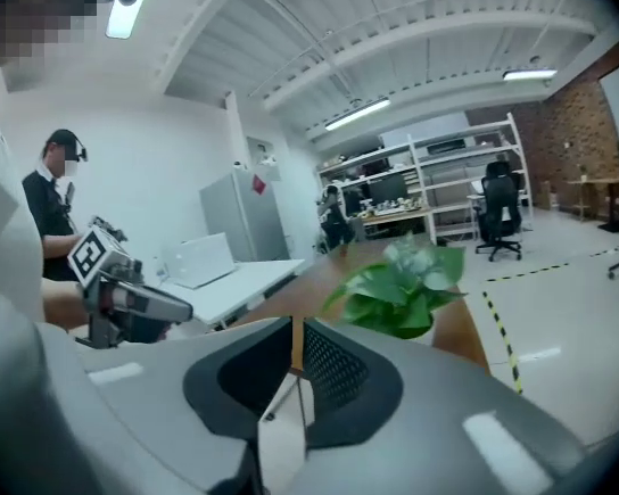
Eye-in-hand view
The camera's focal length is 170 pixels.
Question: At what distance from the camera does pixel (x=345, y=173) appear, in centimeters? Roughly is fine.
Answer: 386

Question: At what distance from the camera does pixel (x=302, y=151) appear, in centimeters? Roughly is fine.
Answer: 328

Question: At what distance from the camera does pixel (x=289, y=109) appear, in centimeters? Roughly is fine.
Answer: 254

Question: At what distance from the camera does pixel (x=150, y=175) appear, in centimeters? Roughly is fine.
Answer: 113

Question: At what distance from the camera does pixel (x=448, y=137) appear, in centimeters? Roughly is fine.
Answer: 222

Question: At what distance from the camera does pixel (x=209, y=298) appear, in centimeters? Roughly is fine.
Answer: 65

